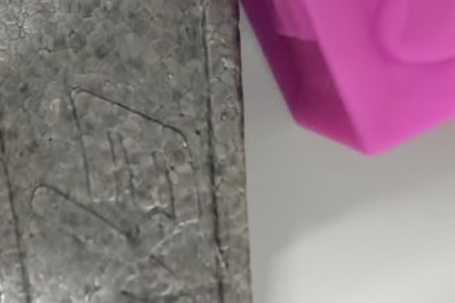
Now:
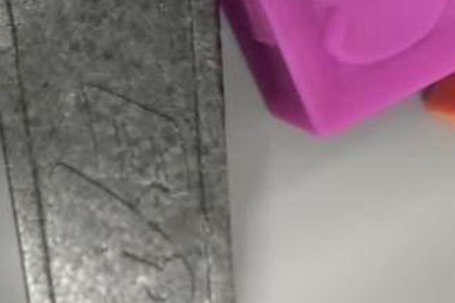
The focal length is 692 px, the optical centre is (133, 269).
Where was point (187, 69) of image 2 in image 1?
[197, 69]
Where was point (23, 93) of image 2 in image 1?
out of view
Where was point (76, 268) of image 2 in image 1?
out of view
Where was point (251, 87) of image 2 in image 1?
[272, 91]
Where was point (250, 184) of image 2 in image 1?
[270, 206]
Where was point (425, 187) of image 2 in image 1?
out of view
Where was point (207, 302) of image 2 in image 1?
out of view
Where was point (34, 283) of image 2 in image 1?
out of view
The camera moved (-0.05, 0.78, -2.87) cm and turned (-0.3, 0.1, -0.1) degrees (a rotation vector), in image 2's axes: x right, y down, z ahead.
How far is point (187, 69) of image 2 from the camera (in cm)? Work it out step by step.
In image 1: (197, 69)
Lens distortion: small
Without the rotation = (197, 69) rotated by (0.3, -0.1, 0.1) degrees = (196, 65)
Disparity in x = 196 - 187 = 9 px, too small to triangulate
Estimated depth ≈ 15.4 cm
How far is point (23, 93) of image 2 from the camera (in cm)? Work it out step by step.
In image 1: out of view, so can't triangulate
Estimated depth ≈ 15.4 cm
